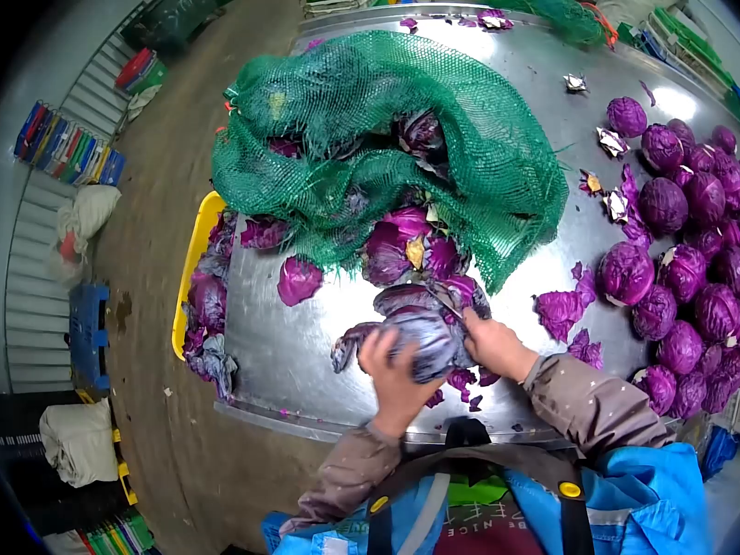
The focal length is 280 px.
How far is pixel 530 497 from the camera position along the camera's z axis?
159 millimetres

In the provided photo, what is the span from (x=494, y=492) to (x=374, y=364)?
20.8 centimetres

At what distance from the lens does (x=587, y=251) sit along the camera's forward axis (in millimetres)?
396

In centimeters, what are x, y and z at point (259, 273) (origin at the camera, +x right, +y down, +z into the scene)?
(-21.4, -0.8, 52.1)

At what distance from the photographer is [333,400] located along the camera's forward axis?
459 mm

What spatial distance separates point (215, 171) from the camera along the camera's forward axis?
0.39 m

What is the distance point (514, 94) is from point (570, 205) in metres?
0.24

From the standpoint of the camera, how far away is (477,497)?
0.613 ft

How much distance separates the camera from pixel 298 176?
1.233ft

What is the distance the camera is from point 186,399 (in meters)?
1.42

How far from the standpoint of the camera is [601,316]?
0.37m

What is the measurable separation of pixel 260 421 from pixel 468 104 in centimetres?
60.4

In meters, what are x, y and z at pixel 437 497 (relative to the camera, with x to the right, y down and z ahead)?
(0.052, 0.182, 0.178)

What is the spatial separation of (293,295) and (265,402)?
220mm

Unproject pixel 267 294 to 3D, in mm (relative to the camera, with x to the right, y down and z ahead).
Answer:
(-192, 31, 508)

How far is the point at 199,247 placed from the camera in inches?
33.90

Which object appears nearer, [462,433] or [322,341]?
[462,433]

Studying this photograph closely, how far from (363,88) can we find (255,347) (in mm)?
497

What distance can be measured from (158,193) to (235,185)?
6.333 feet
